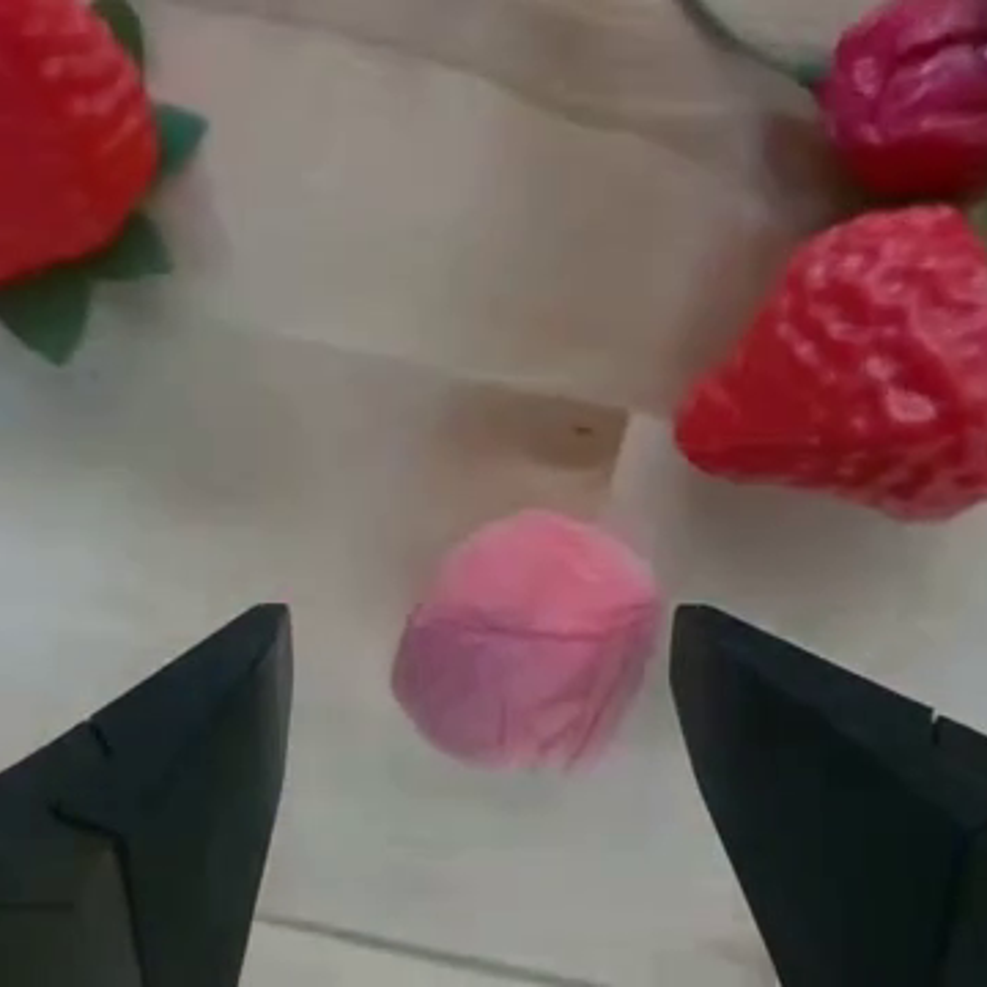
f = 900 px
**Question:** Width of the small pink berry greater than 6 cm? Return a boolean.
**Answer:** false

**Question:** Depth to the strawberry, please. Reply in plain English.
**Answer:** The camera's distance to the strawberry comes out to 8.5 cm.

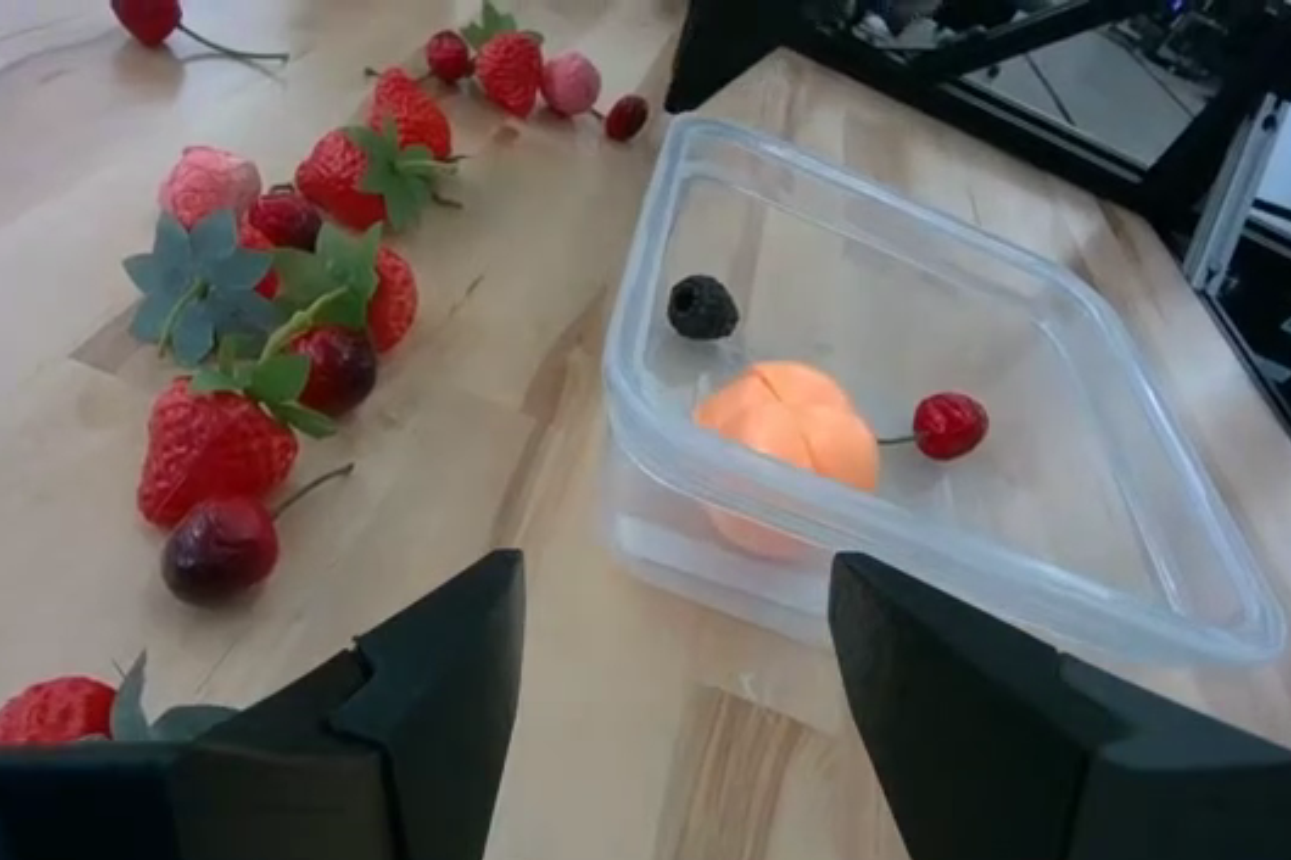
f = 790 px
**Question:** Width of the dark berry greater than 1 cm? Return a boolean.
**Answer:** true

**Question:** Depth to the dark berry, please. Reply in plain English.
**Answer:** The camera's distance to the dark berry comes out to 28.1 cm.

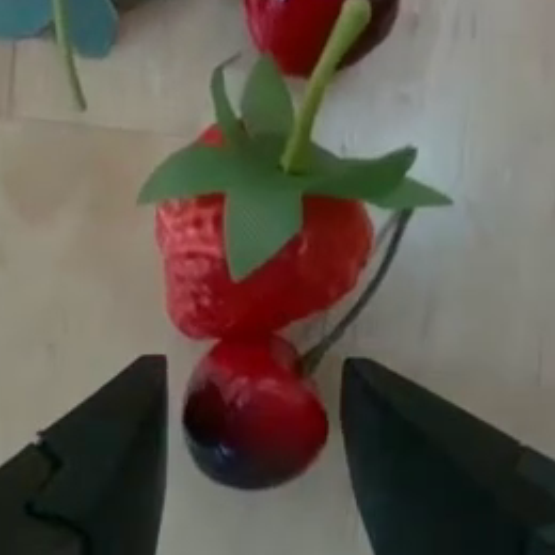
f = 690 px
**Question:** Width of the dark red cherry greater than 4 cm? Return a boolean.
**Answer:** false

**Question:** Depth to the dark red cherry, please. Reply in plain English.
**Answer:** The camera's distance to the dark red cherry comes out to 9.8 cm.

